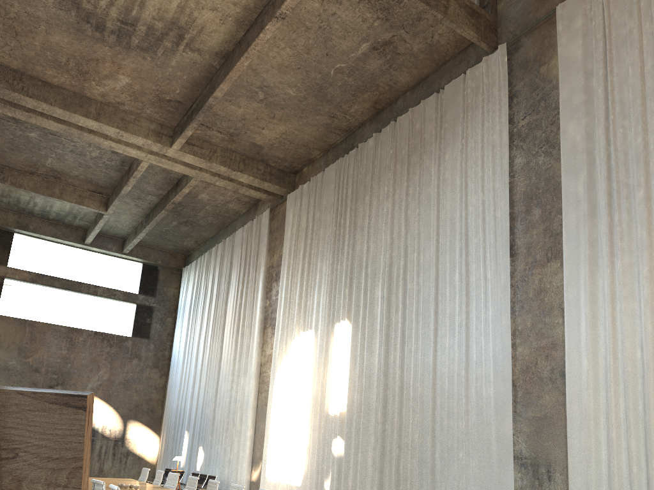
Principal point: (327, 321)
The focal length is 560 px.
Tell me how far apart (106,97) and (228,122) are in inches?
113

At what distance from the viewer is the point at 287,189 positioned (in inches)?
630

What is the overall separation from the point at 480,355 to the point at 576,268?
78.2 inches

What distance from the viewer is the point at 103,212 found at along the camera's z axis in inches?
725

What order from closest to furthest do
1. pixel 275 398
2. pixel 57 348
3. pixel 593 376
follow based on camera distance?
pixel 593 376, pixel 275 398, pixel 57 348

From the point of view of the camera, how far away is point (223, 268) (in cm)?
1920

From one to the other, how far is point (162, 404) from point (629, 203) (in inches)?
752

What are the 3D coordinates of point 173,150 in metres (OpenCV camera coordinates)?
(-3.91, -4.35, 14.29)

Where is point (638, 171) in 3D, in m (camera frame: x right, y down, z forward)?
(3.99, -1.91, 7.20)

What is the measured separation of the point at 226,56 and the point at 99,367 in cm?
1387

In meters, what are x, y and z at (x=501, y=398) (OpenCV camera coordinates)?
(2.61, 1.16, 8.40)

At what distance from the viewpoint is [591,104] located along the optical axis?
318 inches

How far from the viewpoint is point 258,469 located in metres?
14.8

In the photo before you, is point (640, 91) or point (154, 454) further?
point (154, 454)

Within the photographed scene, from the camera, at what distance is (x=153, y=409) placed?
22261mm

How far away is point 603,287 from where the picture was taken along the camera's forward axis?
735cm

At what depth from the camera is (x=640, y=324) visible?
6.89m

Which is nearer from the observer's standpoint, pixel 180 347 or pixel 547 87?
pixel 547 87

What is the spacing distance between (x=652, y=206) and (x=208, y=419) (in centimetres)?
1403

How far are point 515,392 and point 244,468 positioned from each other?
28.9 ft

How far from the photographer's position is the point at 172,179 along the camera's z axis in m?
17.0

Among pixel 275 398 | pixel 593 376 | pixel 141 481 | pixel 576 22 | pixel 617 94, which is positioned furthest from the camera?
pixel 275 398
